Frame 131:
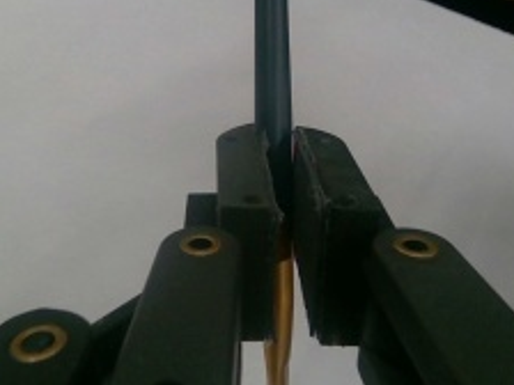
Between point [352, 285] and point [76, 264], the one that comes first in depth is point [352, 285].
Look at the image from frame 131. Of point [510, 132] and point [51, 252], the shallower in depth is point [51, 252].
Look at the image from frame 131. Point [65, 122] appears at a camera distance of 0.259 meters.
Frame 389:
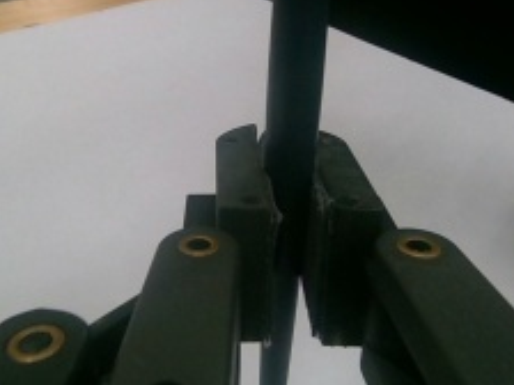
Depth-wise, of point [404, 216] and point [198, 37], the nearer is point [404, 216].
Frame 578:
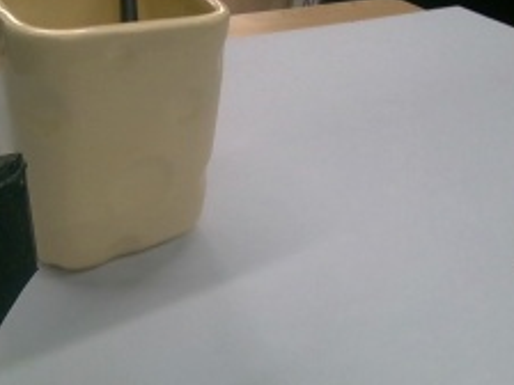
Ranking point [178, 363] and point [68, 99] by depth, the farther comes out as point [178, 363].
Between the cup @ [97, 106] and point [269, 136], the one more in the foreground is the cup @ [97, 106].
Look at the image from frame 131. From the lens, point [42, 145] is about 0.244 meters away.
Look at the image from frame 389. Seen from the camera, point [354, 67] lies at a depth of 0.479 meters.
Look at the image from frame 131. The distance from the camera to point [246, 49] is 0.355 meters.
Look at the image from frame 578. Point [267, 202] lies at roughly 0.276 meters from the camera.
